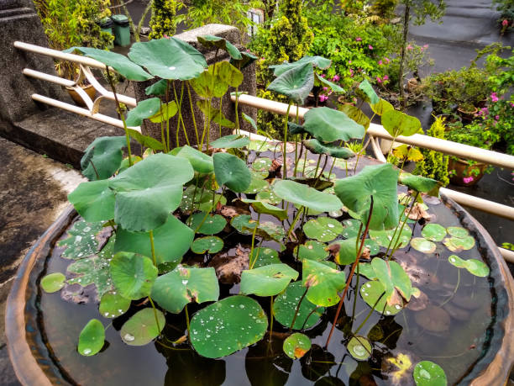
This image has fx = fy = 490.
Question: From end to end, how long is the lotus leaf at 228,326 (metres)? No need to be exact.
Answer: Probably 0.2 m.

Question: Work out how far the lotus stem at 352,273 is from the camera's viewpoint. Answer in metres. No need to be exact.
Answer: Somewhere near 1.2 m.

